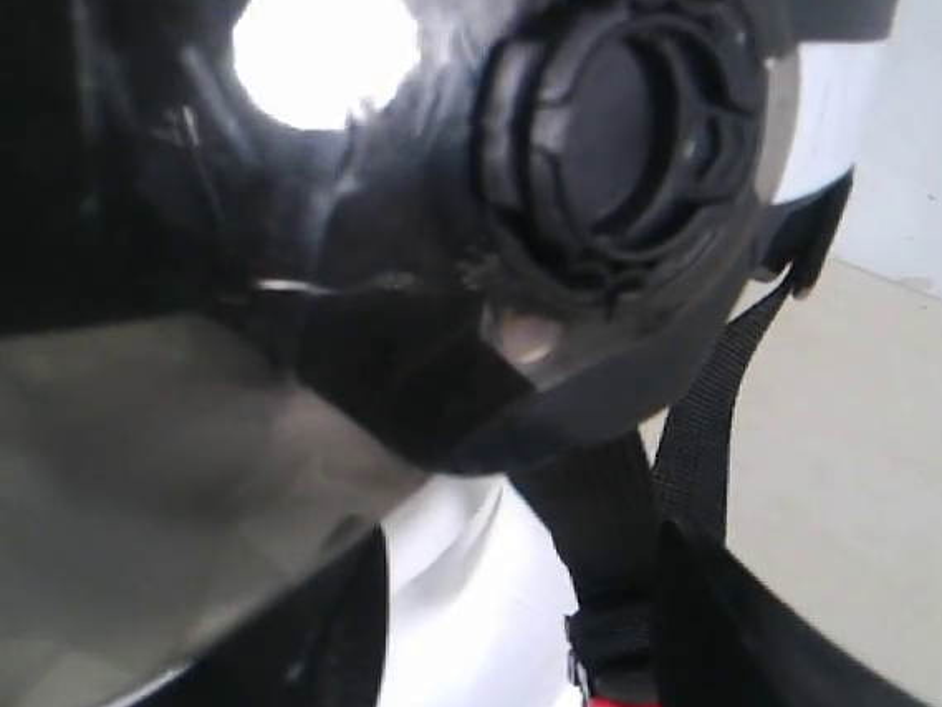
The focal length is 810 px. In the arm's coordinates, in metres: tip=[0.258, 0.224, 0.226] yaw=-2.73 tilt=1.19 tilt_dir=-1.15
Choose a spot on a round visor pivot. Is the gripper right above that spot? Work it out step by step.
Round visor pivot: pixel (623, 136)
Going straight down, the gripper lands at: (523, 572)
Error right in the image ≈ 0.009 m
Error up in the image ≈ 0.004 m
Image right, in the arm's axes = (cos(yaw), sin(yaw)) = (cos(-2.73), sin(-2.73)) = (-0.916, -0.400)
Image up, in the arm's axes = (-sin(yaw), cos(yaw)) = (0.400, -0.916)
Move = error right · image right + error up · image up = 0.009 · (-0.916, -0.400) + 0.004 · (0.400, -0.916) = (-0.007, -0.007) m
Target = tip + move = (0.258, 0.224) + (-0.007, -0.007) = (0.251, 0.217) m
Length of the move = √((-0.007)² + (-0.007)²) = 0.010 m
Lined up (within 0.02 m)? 0.010 < 0.02, so yes
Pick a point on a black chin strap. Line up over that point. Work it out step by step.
Black chin strap: pixel (605, 525)
Going straight down, the gripper lands at: (523, 572)
Error right in the image ≈ 0.015 m
Error up in the image ≈ 0.020 m
Image right, in the arm's axes = (cos(yaw), sin(yaw)) = (cos(-2.73), sin(-2.73)) = (-0.916, -0.400)
Image up, in the arm's axes = (-sin(yaw), cos(yaw)) = (0.400, -0.916)
Move = error right · image right + error up · image up = 0.015 · (-0.916, -0.400) + 0.020 · (0.400, -0.916) = (-0.006, -0.024) m
Target = tip + move = (0.258, 0.224) + (-0.006, -0.024) = (0.252, 0.200) m
Length of the move = √((-0.006)² + (-0.024)²) = 0.025 m
Already lined up (within 0.02 m)? 0.025 ≥ 0.02, so no
